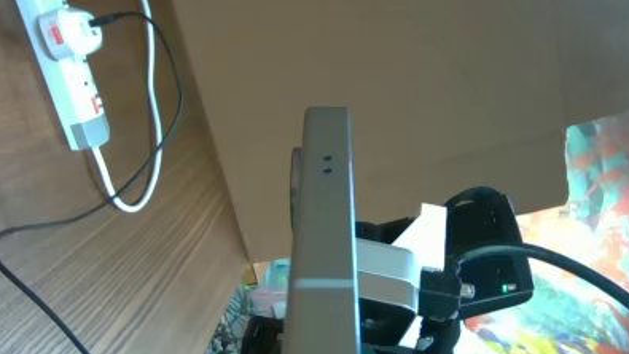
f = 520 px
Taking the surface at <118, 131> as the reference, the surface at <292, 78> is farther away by 0.27 m.
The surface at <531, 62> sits 0.90 m from the camera.
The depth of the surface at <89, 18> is 0.56 m.
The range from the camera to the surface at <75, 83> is 0.57 m.
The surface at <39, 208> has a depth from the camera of 0.52 m.
